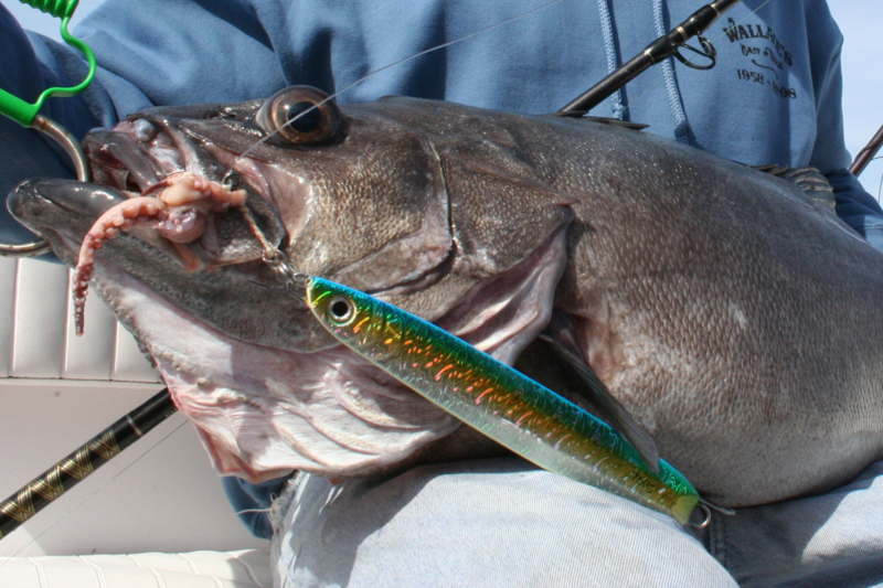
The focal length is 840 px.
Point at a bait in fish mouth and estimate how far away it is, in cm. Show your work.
Pixel: (160, 216)
Edges: (74, 274), (224, 185)
Size in the image = sqrt((224 - 74)^2 + (274 - 185)^2) = 174 px
Actual size: about 6.9 cm
Depth = focal length * actual size / size in the image = 840 * 6.9 / 174 = 33.3 cm
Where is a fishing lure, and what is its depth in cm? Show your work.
Pixel: (498, 399)
Edges: (306, 290), (690, 509)
Size in the image = sqrt((690 - 306)^2 + (509 - 290)^2) = 442 px
Actual size: about 18.9 cm
Depth = focal length * actual size / size in the image = 840 * 18.9 / 442 = 35.9 cm
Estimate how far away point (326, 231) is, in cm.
36.2
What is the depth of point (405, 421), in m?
0.381
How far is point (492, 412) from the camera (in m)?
0.358
